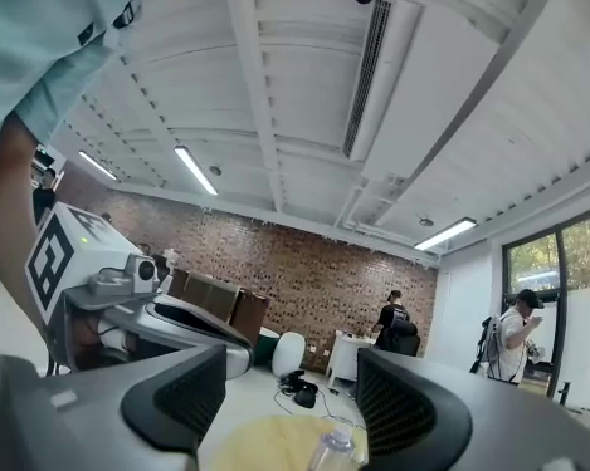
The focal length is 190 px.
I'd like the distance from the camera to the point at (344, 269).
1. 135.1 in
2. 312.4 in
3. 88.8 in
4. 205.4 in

1

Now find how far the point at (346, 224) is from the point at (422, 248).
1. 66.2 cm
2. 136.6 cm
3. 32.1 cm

2

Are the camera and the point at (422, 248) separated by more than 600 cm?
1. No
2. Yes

1

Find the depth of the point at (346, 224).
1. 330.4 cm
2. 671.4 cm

1

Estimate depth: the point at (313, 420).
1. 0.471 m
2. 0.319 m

1

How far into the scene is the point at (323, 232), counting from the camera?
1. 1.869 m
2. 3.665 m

2

